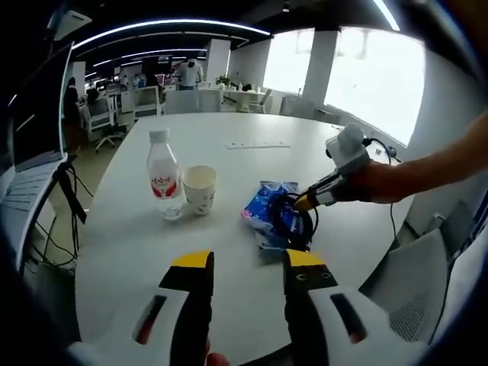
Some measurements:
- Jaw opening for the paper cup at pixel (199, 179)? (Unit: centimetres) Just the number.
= 5.3
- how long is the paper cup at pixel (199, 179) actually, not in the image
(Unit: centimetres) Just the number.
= 9.7
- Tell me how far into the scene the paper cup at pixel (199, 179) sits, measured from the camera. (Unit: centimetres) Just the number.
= 29.9
